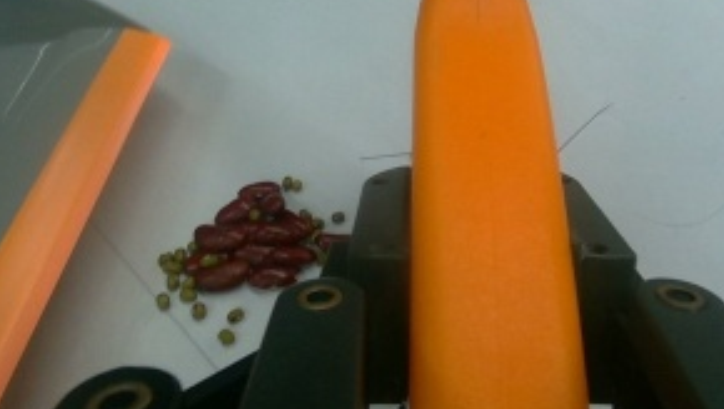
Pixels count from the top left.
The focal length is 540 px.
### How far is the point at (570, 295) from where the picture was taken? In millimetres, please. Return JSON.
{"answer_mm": 73}

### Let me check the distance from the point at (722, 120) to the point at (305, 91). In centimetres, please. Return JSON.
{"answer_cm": 17}

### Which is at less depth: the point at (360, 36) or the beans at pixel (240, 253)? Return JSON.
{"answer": "beans at pixel (240, 253)"}

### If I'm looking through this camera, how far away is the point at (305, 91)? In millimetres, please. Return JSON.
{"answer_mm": 227}

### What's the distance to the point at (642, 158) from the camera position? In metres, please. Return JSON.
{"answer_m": 0.20}

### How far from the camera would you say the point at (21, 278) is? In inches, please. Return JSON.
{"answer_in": 6}

